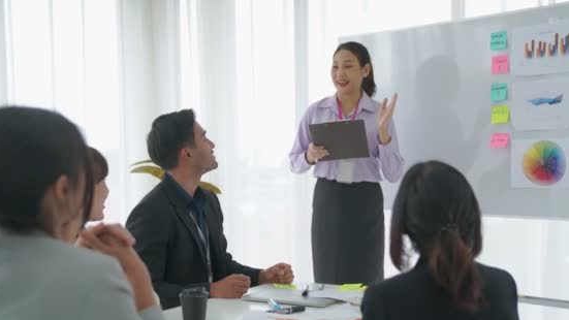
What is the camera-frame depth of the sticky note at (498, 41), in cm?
314.8
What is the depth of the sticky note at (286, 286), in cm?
224.8
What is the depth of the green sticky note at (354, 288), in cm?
220.1
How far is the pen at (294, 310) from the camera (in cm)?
187.5
